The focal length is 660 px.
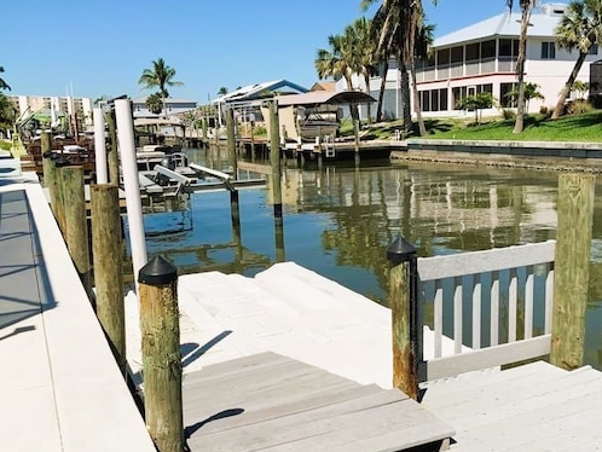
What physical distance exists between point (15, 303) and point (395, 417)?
3760mm

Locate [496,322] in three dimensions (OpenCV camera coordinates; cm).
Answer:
(136, 67, 453)

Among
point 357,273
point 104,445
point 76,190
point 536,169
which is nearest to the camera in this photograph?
point 104,445

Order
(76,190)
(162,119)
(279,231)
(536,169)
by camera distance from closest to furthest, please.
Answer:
(76,190)
(279,231)
(536,169)
(162,119)

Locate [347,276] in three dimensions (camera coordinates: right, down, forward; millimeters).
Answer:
(798, 860, 11298)

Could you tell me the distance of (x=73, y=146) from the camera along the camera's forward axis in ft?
78.9

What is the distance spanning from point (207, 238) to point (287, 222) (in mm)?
2580

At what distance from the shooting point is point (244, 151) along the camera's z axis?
43424mm

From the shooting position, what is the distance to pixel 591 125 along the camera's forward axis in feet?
91.6

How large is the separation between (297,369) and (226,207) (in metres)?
16.4

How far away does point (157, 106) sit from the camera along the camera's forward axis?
73.7 m

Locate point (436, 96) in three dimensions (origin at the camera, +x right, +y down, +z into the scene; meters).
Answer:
(9.43, -9.01, 45.78)

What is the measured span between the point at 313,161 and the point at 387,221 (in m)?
18.7

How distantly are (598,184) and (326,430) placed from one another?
19435 mm

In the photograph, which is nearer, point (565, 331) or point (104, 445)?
point (104, 445)

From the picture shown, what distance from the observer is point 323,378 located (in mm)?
4570

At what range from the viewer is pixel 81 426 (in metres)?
3.46

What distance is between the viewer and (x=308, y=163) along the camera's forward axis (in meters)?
35.0

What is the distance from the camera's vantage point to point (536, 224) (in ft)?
50.6

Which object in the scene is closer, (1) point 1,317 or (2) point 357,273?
(1) point 1,317

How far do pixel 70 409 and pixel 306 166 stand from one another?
102ft

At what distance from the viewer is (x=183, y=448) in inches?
136
